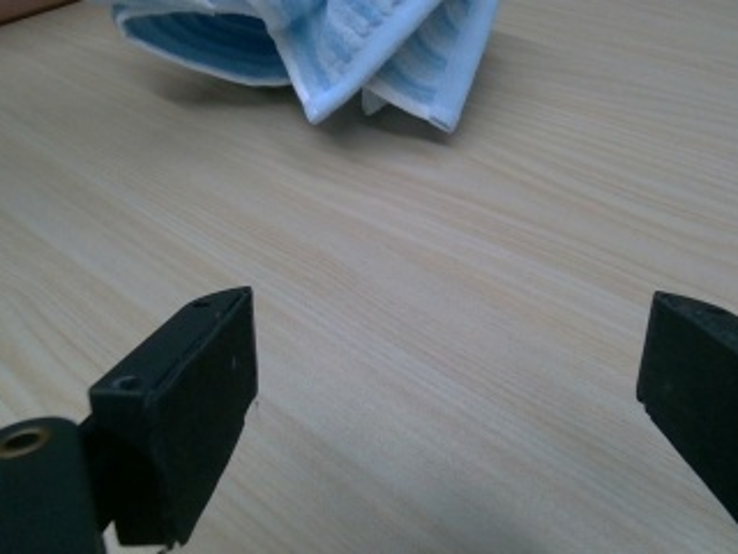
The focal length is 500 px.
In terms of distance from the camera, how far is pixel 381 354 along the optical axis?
16.6 centimetres

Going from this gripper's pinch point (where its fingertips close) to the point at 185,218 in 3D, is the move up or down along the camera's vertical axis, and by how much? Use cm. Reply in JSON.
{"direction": "up", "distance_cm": 3.1}

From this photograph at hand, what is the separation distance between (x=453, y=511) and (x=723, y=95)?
0.917 ft

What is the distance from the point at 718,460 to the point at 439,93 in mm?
191

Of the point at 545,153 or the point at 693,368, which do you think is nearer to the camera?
the point at 693,368

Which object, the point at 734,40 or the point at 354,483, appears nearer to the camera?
the point at 354,483

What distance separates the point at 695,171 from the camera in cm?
22.5

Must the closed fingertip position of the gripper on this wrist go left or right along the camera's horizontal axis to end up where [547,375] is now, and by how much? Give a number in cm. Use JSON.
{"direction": "right", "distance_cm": 4.2}

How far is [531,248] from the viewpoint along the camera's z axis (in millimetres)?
196

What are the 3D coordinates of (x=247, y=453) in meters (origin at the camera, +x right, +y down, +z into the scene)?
(-0.034, 0.050, 0.145)

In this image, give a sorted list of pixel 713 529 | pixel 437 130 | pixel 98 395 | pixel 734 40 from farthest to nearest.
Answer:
1. pixel 734 40
2. pixel 437 130
3. pixel 713 529
4. pixel 98 395

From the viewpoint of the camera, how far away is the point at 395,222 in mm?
208

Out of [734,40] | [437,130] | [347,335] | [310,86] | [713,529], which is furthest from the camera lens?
[734,40]

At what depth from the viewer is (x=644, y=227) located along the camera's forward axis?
202 millimetres

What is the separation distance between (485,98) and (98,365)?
225mm

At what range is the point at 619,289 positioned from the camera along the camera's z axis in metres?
0.180

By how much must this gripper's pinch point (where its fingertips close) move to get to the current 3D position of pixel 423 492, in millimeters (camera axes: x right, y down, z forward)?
(-1, 52, 24)

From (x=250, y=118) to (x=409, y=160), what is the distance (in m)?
0.089

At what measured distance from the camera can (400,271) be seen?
0.621 feet

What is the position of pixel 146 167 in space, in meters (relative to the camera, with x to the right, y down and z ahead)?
(-0.102, -0.051, 0.238)

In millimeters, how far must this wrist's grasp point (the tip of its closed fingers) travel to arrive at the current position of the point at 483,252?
90

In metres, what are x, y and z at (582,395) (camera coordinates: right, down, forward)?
(0.067, 0.037, 0.153)

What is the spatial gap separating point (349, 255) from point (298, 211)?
0.113 ft

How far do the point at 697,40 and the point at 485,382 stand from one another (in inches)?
12.06

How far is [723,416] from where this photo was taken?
7.3cm

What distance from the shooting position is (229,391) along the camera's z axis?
0.086 metres

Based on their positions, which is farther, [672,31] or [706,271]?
[672,31]
